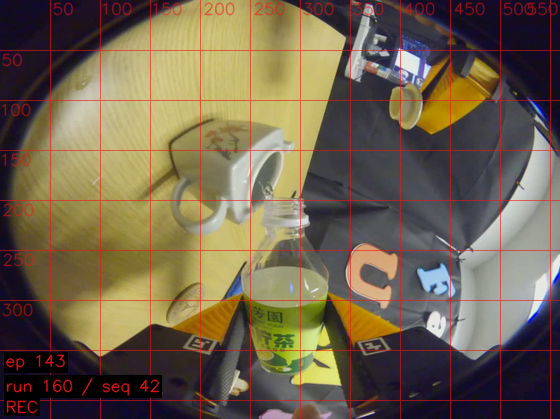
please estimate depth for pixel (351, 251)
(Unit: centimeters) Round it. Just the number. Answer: 79
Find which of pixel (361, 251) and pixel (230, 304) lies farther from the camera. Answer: pixel (361, 251)
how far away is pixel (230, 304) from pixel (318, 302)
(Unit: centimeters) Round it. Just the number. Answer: 6
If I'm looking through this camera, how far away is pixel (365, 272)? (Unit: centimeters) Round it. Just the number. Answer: 75
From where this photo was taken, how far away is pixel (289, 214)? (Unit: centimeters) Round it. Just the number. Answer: 11
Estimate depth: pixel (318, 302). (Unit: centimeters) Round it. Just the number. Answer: 10
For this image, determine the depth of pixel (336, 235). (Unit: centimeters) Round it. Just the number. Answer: 82
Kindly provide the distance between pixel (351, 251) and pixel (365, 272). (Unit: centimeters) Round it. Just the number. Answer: 13
